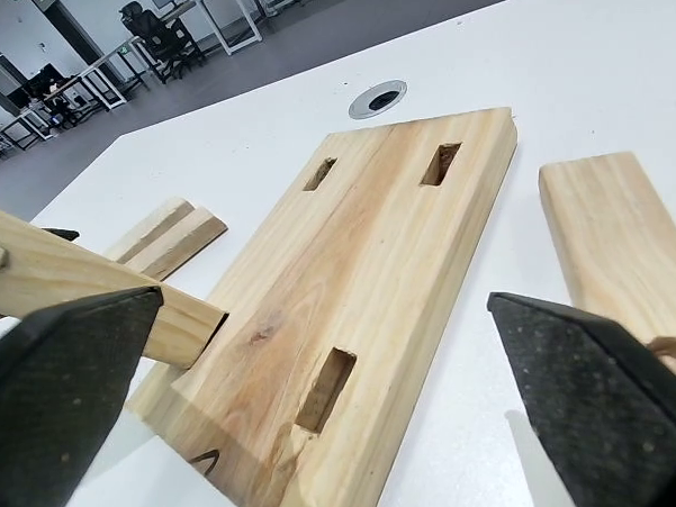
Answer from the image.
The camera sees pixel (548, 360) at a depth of 2.8 inches.
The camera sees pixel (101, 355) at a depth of 2.7 inches.
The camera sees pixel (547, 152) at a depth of 8.1 inches.
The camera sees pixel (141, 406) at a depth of 7.0 inches.
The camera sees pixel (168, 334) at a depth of 6.6 inches.
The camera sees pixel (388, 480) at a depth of 5.0 inches.
